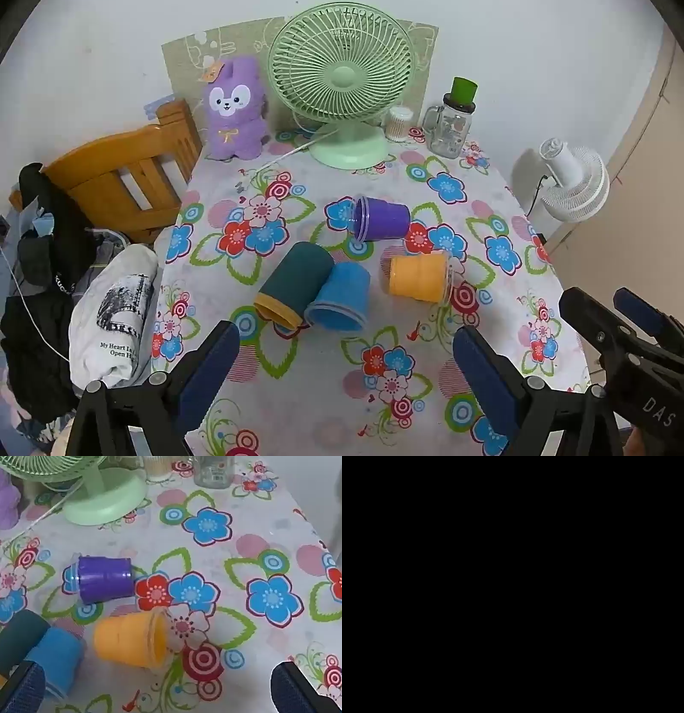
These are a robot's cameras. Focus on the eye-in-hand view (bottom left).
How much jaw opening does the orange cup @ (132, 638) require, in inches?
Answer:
2.4 in
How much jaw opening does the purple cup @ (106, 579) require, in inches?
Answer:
2.9 in
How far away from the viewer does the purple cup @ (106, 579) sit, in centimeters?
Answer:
39.4 cm
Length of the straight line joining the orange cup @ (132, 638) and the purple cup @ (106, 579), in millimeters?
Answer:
105 mm
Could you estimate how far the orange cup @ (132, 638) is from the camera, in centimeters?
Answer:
32.1 cm
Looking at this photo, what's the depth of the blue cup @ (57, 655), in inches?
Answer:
13.0 in
